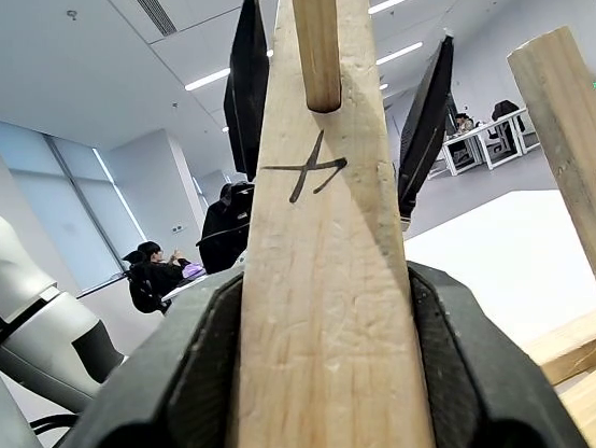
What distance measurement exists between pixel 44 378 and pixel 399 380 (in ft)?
1.13

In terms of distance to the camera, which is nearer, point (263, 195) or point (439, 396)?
point (439, 396)

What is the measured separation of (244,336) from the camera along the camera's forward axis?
76 millimetres

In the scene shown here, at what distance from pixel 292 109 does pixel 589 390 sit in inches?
10.38

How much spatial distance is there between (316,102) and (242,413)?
88 millimetres

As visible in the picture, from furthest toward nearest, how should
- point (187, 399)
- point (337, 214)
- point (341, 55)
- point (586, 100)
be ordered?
point (586, 100) > point (341, 55) > point (337, 214) > point (187, 399)

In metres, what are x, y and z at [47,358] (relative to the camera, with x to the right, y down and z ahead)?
(-0.218, 0.118, 0.291)

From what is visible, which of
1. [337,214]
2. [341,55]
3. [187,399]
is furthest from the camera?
[341,55]

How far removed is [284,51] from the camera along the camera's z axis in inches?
4.96

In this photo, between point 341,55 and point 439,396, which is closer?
point 439,396

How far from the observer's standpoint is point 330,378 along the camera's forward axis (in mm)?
67

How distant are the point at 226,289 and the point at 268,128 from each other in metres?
0.06

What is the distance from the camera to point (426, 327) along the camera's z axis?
0.07 metres

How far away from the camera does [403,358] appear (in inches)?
2.64

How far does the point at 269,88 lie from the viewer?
11.8 centimetres

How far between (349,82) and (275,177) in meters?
0.04

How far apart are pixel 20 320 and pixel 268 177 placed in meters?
0.31

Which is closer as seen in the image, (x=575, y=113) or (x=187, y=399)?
(x=187, y=399)

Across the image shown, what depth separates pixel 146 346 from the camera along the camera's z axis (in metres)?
0.06

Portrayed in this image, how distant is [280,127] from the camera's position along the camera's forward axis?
10.7 centimetres

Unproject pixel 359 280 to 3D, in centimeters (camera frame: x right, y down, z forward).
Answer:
(1.5, 1.4, 7.8)

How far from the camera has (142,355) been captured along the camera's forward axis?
0.06 meters

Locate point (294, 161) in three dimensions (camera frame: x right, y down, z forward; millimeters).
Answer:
(-1, -19, 99)
